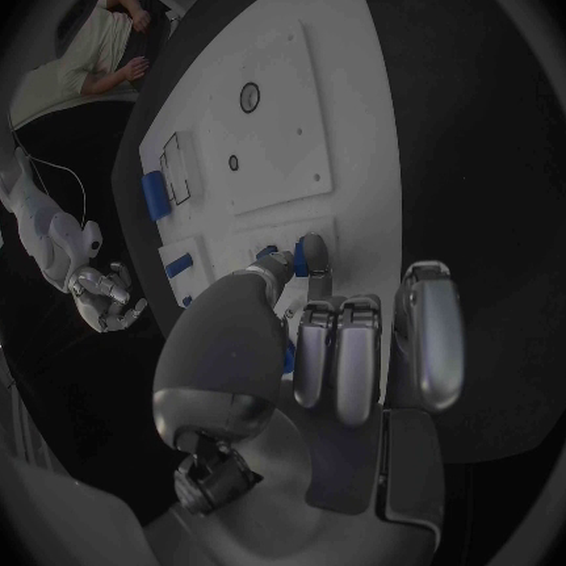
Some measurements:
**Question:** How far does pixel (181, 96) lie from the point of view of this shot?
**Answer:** 0.167m.

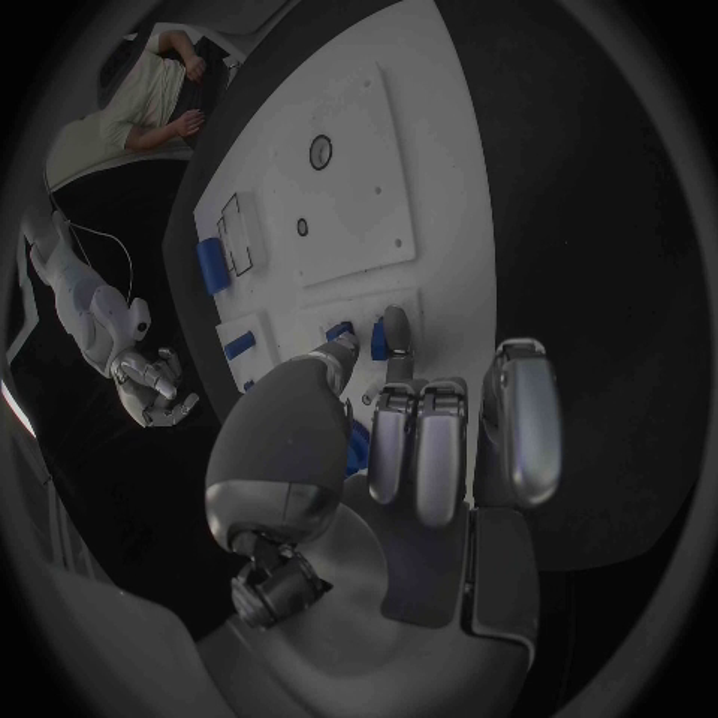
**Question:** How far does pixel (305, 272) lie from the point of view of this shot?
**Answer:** 0.172m.

